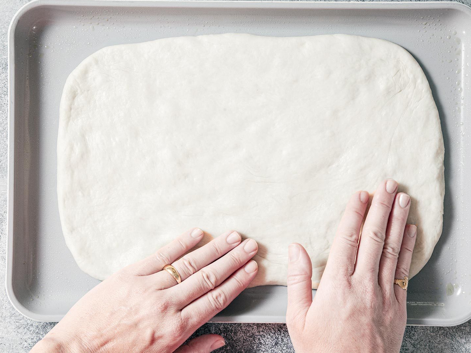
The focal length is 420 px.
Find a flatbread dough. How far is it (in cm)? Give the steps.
Position in the image: (241, 146)
Opposite edges: (58, 161), (440, 128)
Size in the image = sqrt((440 - 58)^2 + (161 - 128)^2) = 383 px
True size ≈ 32.7 cm
Distance from the camera = focal length * true size / size in the image = 420 * 32.7 / 383 = 35.9 cm
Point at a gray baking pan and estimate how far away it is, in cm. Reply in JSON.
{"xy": [148, 20], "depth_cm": 37.6}
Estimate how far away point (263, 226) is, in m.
0.359
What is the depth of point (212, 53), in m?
0.364
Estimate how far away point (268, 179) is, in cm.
35.9
